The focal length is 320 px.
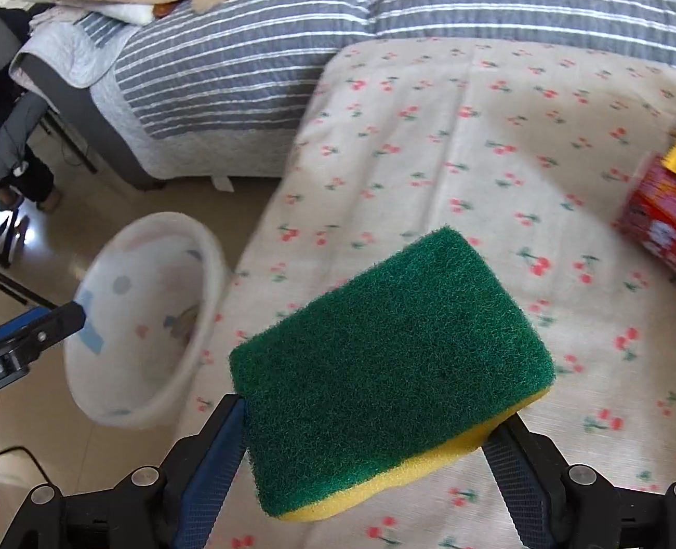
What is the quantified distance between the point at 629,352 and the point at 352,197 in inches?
7.26

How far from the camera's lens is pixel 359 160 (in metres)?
0.248

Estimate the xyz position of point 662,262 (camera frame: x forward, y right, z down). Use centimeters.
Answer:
(14.6, 17.5, -0.9)

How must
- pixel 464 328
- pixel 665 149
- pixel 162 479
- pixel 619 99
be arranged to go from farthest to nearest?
pixel 619 99
pixel 665 149
pixel 464 328
pixel 162 479

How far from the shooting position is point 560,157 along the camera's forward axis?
195 mm

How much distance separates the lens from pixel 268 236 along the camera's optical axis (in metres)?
0.246

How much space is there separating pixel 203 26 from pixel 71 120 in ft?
1.649

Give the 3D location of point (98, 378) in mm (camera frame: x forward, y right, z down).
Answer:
(268, -211, 88)

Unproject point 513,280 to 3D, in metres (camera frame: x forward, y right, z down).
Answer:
(0.173, 0.088, 0.003)

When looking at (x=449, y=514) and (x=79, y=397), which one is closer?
(x=449, y=514)

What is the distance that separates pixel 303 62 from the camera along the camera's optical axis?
1.230 feet

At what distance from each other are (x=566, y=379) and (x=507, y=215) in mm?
94

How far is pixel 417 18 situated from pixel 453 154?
0.189 m

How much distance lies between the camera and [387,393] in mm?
94

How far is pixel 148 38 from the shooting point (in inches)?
17.81

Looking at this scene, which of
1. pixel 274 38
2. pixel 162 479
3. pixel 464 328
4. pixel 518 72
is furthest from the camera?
pixel 274 38

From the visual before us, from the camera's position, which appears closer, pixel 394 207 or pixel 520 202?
pixel 520 202

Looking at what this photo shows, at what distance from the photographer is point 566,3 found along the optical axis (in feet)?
0.743

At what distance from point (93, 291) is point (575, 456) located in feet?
1.286

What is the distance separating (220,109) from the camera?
48.8 cm

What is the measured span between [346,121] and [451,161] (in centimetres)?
9.7

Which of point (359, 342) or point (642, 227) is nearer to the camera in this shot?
point (359, 342)

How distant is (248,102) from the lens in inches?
18.04
